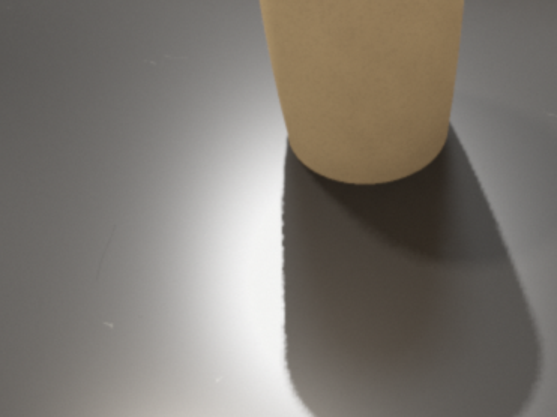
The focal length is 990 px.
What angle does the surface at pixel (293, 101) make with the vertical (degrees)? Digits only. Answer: 4
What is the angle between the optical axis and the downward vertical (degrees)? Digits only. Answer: 43
